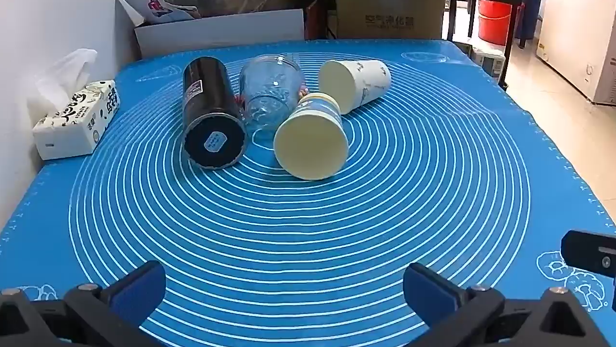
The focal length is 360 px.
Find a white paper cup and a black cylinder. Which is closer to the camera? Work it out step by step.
White paper cup: pixel (353, 84), depth ≈ 41.3 cm
Black cylinder: pixel (213, 130), depth ≈ 35.6 cm
Depths: 35.6 < 41.3
Answer: black cylinder
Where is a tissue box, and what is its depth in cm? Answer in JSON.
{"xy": [68, 132], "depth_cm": 40.1}
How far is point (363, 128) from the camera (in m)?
0.426
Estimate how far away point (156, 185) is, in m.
0.370
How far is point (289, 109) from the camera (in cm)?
40.5
